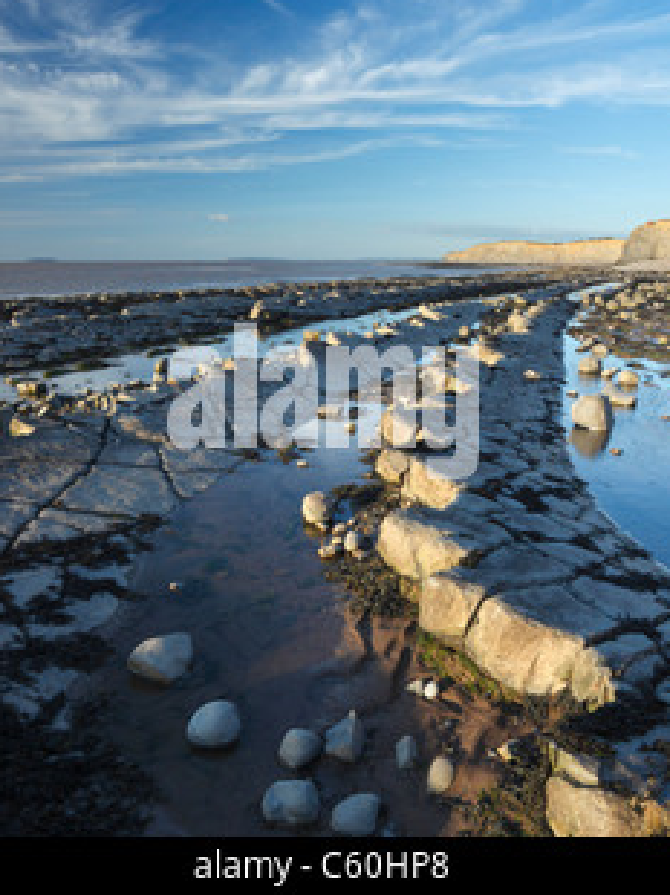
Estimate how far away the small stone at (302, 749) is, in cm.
271.3
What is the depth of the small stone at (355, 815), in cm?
235.4
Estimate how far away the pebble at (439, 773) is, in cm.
258.5
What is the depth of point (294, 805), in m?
2.398
